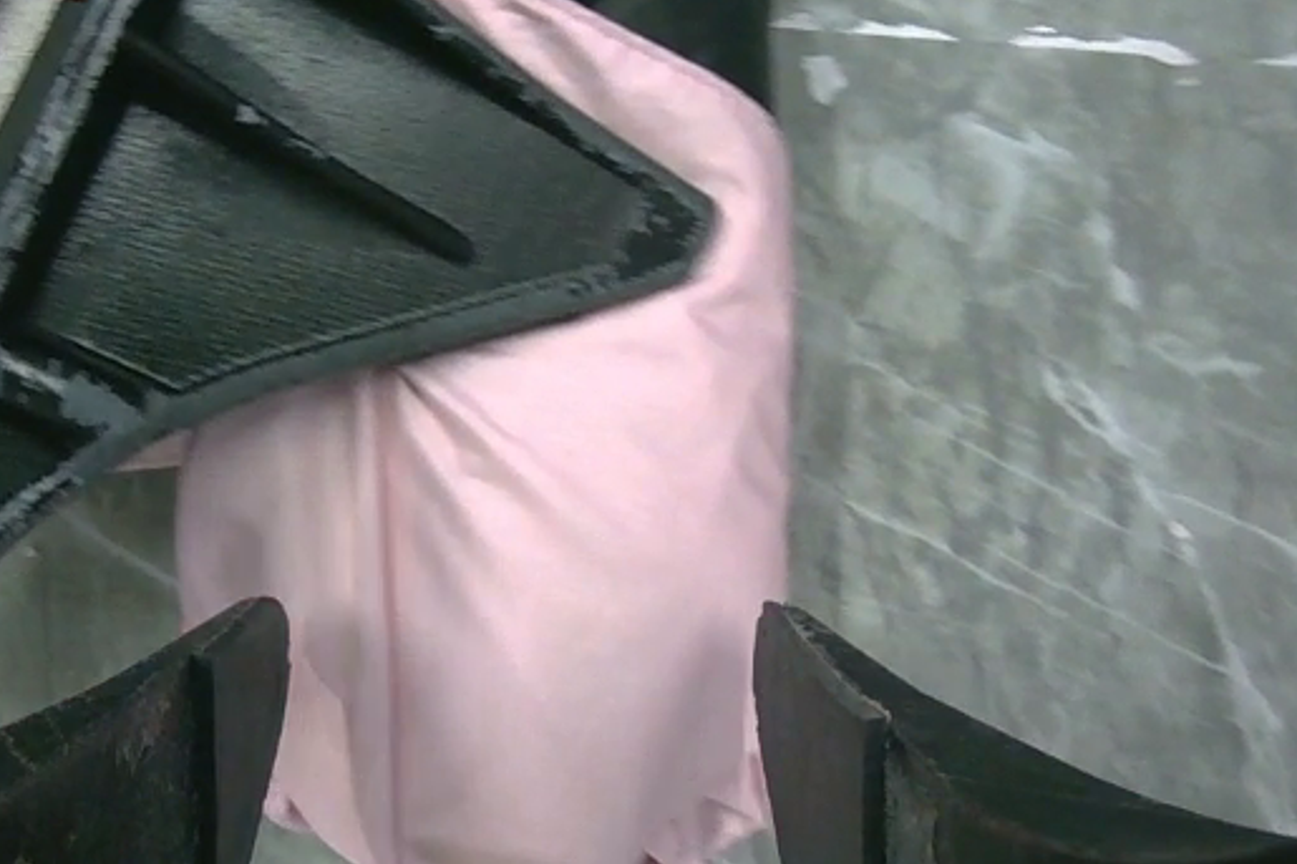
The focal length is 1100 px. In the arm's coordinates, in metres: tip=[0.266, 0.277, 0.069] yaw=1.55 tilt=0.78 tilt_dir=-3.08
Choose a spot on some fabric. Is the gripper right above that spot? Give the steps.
Fabric: at (499, 510)
Where the gripper would land: (527, 613)
Offset right in the picture: about -0.004 m
Offset up in the picture: about 0.015 m
Picture right, in the arm's axes = (cos(yaw), sin(yaw)) = (cos(1.55), sin(1.55)) = (0.021, 1.000)
Picture up, in the arm's axes = (-sin(yaw), cos(yaw)) = (-1.000, 0.021)
Move = offset right * picture right + offset up * picture up = -0.004 * (0.021, 1.000) + 0.015 * (-1.000, 0.021) = (-0.015, -0.004) m
New position = tip + move = (0.266, 0.277) + (-0.015, -0.004) = (0.251, 0.273) m
Distance to move = sqrt((-0.015)^2 + (-0.004)^2) = 0.016 m
Lined up (within 0.02 m)? 0.016 < 0.02, so yes
